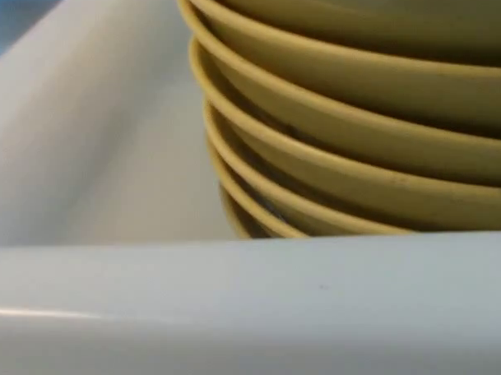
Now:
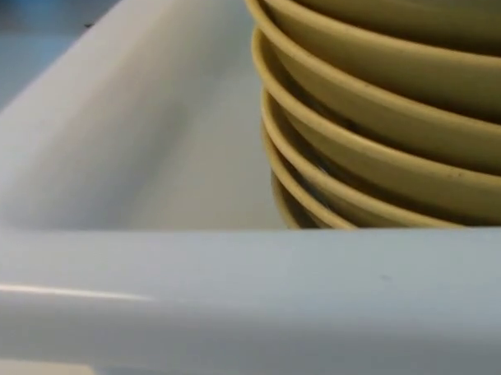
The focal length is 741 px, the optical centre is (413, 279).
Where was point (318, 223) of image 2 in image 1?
[268, 232]
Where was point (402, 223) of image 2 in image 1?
[351, 230]
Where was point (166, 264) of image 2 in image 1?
[107, 279]
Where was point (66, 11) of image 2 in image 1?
[18, 20]
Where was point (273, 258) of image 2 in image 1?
[217, 270]
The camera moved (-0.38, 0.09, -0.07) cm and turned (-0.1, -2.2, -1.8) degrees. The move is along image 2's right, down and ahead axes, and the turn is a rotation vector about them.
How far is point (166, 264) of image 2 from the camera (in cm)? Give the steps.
Same point in image 1: (107, 279)
Lens distortion: small
With the camera's turn undone = (107, 279) rotated by (0.1, 2.2, 1.8) degrees = (140, 269)
Parallax in x = 140 - 166 = -26 px
Pixels from centre = 140 - 413 = -273 px
Depth = (focal length * move right - pixels from centre * move ahead) / parallax = (741 * (-0.38) - (-273) * (-0.07)) / (-26) = (-281.58 - 19.11) / (-26) = -300.69 / (-26) = 11.6 cm
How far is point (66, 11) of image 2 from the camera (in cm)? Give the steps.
Same point in image 1: (18, 20)
Lens distortion: small
With the camera's turn undone = (18, 20) rotated by (0.1, 2.2, 1.8) degrees = (62, 12)
Parallax in x = 62 - 66 = -4 px, too small to triangulate
Depth ≈ 67.2 cm
